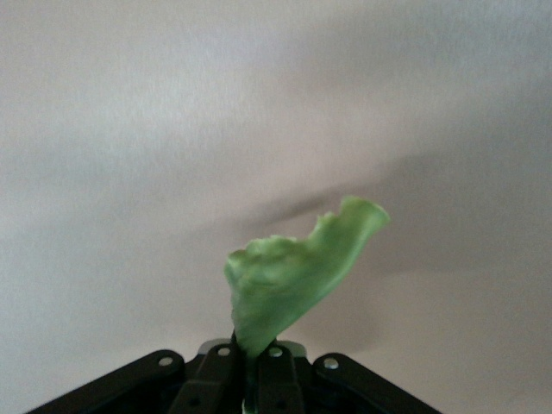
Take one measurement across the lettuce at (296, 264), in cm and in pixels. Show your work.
True size ≈ 3.0 cm
Edges: (270, 236), (325, 296)
Size in pixels = sqrt((325 - 270)^2 + (296 - 236)^2) = 81 px
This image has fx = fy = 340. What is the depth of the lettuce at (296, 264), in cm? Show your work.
Distance from the camera = focal length * true size / size in pixels = 340 * 3.0 / 81 = 12.6 cm
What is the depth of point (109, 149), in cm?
18.5
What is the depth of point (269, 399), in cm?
8.9
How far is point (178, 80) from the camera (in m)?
0.17
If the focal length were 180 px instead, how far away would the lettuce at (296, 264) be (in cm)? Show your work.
Distance from the camera = focal length * true size / size in pixels = 180 * 3.0 / 81 = 6.7 cm
